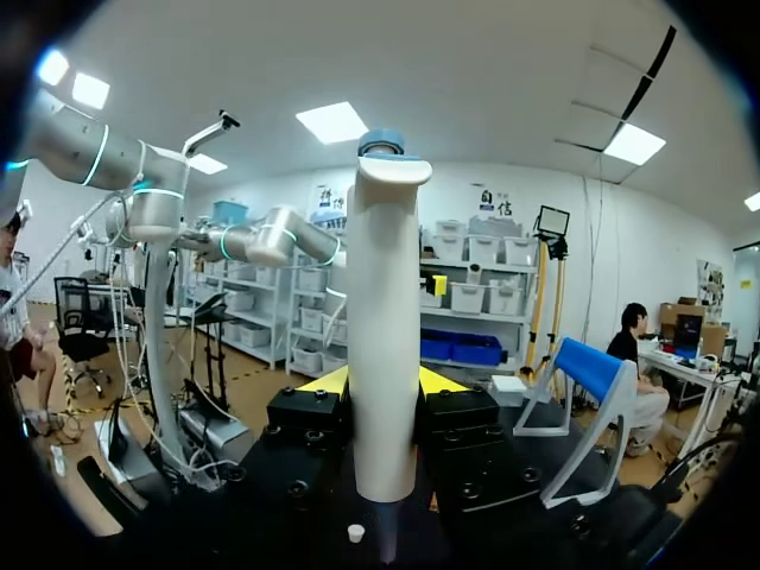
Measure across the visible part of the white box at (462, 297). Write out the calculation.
Actual size ≈ 24.4 cm
Endpoints: (452, 296), (482, 299)
Size in the image = √((482 − 452)² + (299 − 296)²) = 30 px
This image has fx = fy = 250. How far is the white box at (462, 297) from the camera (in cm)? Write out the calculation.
Depth = focal length × actual size / size in the image = 250 × 24.4 / 30 = 203.3 cm
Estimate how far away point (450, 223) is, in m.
2.168
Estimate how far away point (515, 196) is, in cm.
239.5
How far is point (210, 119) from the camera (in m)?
1.823
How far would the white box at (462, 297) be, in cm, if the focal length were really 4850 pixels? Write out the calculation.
Depth = focal length × actual size / size in the image = 4850 × 24.4 / 30 = 3944.7 cm
